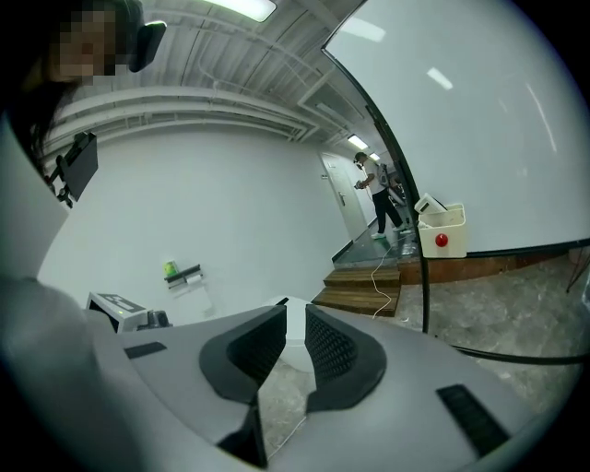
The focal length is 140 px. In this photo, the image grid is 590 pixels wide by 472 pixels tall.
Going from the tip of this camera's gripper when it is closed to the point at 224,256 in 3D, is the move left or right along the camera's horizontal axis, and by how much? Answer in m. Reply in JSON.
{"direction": "left", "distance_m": 0.622}

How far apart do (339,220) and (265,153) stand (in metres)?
1.75

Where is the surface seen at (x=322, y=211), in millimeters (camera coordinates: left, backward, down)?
(-448, -2268, -424)

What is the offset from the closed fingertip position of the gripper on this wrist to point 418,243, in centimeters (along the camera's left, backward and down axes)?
(-40.7, -26.1, -3.1)

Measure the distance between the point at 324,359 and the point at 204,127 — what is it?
207.3 cm

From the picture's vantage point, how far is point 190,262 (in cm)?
96.0

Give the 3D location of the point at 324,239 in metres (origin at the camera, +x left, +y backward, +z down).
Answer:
(-0.466, -2.152, 0.034)

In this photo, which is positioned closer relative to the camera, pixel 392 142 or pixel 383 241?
pixel 392 142

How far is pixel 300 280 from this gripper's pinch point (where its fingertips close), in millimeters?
1636

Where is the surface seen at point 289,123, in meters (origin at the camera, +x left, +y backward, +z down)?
(0.079, -1.741, -1.706)

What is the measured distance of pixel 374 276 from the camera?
4.798ft

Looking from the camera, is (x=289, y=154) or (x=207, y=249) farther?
(x=289, y=154)

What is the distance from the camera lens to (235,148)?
4.712ft

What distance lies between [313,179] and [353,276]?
1.71m

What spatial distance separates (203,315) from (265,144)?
85.42 inches

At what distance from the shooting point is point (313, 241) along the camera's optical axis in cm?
197.2

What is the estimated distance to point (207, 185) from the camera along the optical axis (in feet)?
3.83

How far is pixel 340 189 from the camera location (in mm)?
2912

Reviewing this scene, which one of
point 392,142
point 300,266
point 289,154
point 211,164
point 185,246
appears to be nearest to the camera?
point 392,142

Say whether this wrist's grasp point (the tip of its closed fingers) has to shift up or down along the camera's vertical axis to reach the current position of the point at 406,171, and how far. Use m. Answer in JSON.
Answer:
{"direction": "up", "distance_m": 0.251}

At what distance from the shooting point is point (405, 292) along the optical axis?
47.85 inches

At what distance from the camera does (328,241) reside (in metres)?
2.21

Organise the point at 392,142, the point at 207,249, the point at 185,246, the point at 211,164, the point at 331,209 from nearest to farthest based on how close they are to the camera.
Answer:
the point at 392,142
the point at 185,246
the point at 207,249
the point at 211,164
the point at 331,209

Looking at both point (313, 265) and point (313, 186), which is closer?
point (313, 265)

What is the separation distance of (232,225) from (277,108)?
5.081ft

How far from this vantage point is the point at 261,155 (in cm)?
167.5

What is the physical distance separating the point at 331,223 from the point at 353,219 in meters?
0.93
